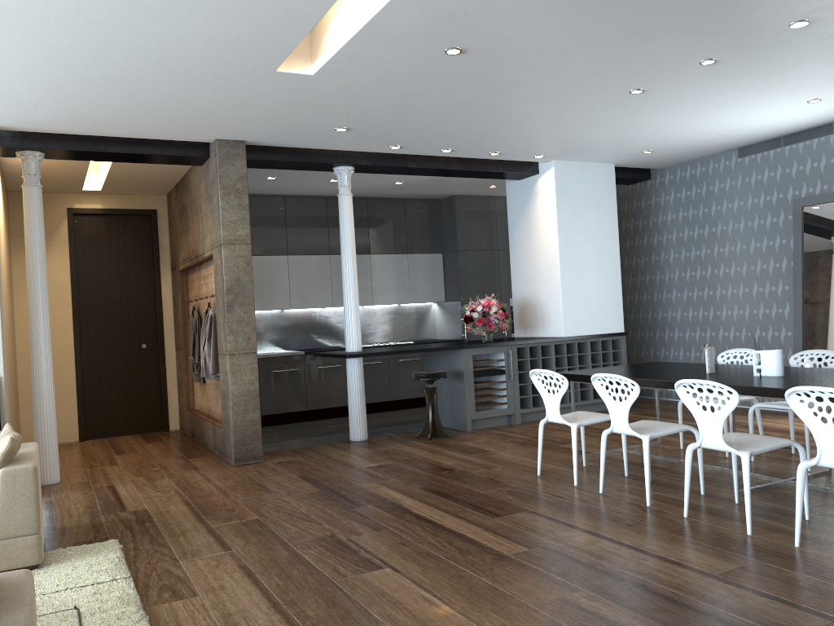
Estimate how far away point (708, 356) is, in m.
5.312
